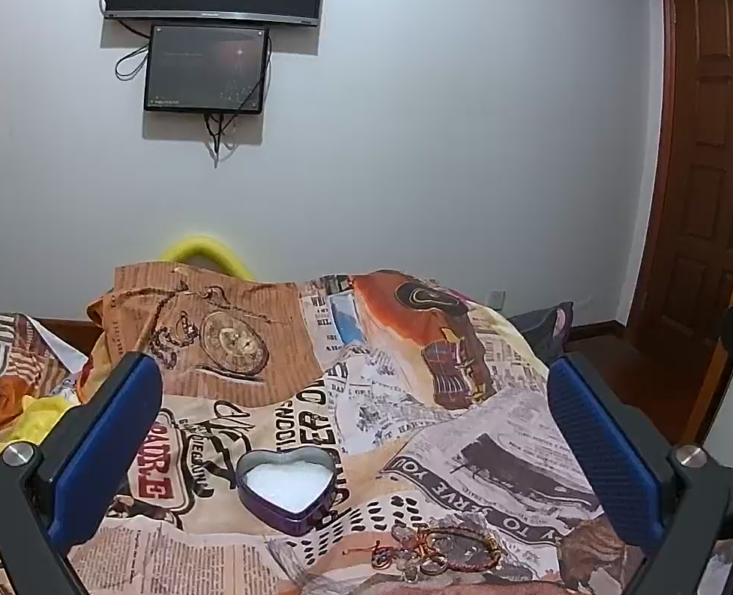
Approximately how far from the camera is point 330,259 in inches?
65.42

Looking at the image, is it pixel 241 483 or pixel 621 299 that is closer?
pixel 241 483

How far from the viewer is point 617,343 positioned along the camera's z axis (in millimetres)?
2135

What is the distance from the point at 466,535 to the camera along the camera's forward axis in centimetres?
34.6

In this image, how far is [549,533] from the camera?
0.329 metres

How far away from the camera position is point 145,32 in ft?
3.907

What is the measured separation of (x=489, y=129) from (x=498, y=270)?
0.593 m

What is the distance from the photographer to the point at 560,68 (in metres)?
1.645

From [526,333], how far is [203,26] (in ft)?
5.137

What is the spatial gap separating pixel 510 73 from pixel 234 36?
1.059 meters

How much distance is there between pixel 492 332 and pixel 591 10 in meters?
1.701

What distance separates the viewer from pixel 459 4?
1438 mm

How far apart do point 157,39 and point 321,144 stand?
66.4cm

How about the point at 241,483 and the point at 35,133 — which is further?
the point at 35,133

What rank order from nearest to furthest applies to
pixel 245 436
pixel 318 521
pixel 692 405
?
pixel 318 521
pixel 245 436
pixel 692 405

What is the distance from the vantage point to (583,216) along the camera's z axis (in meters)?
1.936

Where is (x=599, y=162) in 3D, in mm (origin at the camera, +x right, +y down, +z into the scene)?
(1086, -587, 1865)

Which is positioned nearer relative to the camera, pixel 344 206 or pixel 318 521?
pixel 318 521

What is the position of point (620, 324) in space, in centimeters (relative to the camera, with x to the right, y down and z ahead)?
(135.7, 18.6, 221.3)

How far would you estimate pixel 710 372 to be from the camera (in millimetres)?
1080

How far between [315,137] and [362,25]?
0.434m

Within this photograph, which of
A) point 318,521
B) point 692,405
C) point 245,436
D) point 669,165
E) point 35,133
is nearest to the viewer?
point 318,521

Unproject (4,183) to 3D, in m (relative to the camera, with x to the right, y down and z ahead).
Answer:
(-1.271, -0.344, 1.208)
